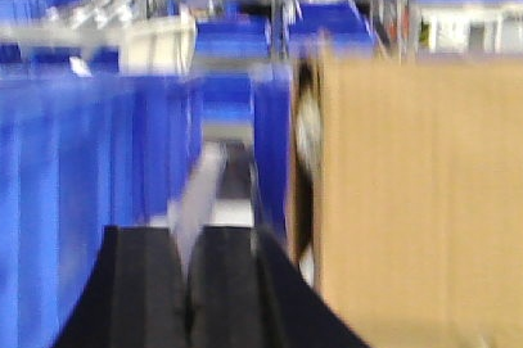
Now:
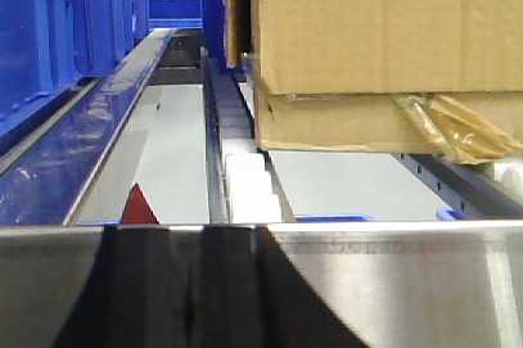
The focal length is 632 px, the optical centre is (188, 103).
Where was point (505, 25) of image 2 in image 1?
out of view
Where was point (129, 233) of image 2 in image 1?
on the gripper
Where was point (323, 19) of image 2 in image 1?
[383, 255]
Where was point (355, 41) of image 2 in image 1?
[415, 279]
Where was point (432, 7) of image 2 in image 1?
[494, 253]
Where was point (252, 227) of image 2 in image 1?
on the gripper
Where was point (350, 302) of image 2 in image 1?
out of view
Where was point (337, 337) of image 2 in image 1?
on the gripper
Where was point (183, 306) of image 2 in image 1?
on the gripper
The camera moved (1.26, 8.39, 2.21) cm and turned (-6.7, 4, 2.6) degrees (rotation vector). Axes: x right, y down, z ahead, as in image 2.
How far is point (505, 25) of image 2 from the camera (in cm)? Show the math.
Same point in image 1: out of view, so can't triangulate
Depth by eye ≈ 33.8 cm
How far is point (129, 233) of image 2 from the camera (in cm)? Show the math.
Same point in image 1: it moves with the camera, so can't triangulate
Depth by eye ≈ 10.6 cm
